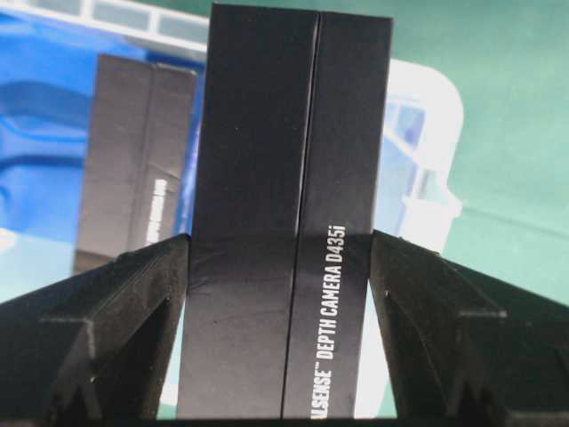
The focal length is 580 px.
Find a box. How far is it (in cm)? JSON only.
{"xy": [143, 104], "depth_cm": 32.8}
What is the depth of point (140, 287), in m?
0.111
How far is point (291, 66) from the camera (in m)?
0.138
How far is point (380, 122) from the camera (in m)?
0.140
